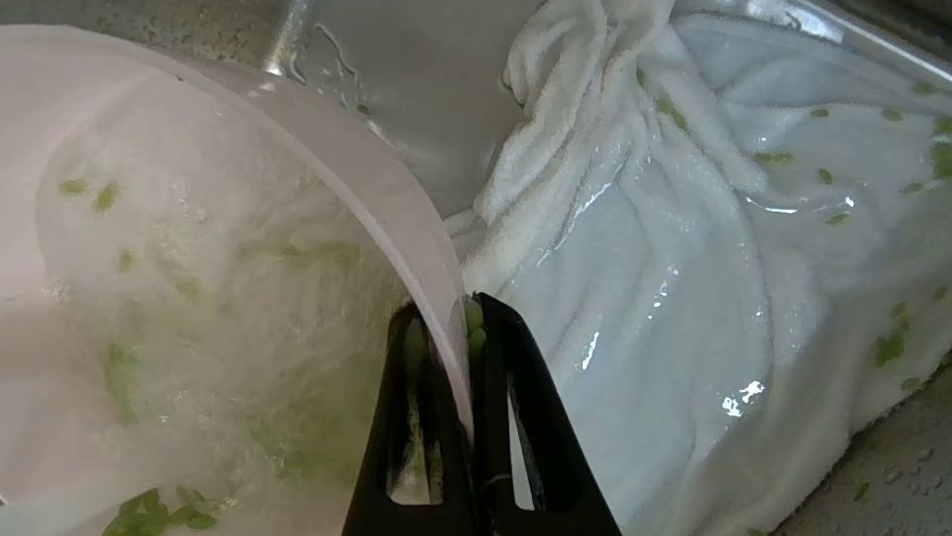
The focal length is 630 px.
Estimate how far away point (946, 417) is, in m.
0.260
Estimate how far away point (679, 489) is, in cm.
33.8
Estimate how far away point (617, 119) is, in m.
0.299
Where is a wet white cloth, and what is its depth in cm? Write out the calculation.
Position in the image: (699, 280)
Edges: (518, 35), (885, 411)
Apparent span = √((885 - 518)² + (411 - 35)²) = 525 px
True span ≈ 25.1 cm
Distance from the camera = focal length × true span / apparent span = 630 × 25.1 / 525 = 30.1 cm
